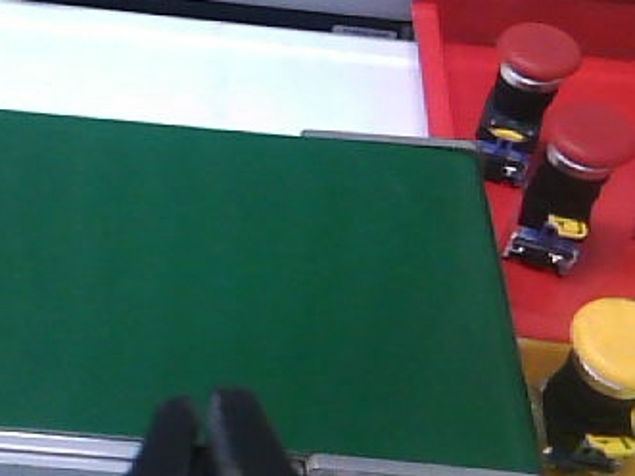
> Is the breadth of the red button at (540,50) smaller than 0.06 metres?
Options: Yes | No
Yes
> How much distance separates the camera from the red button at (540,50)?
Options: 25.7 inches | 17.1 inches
17.1 inches
